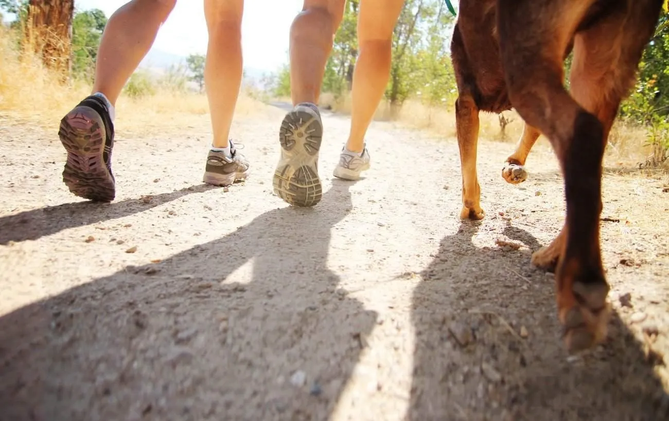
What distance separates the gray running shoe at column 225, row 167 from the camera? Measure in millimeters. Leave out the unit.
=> 1771
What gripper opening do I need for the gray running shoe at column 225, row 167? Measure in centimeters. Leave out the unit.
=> 11.2
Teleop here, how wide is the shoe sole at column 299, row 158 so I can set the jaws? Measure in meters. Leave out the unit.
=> 0.104
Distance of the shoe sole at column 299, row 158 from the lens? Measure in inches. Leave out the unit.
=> 58.8
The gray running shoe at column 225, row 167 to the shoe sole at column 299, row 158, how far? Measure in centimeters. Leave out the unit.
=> 38.4
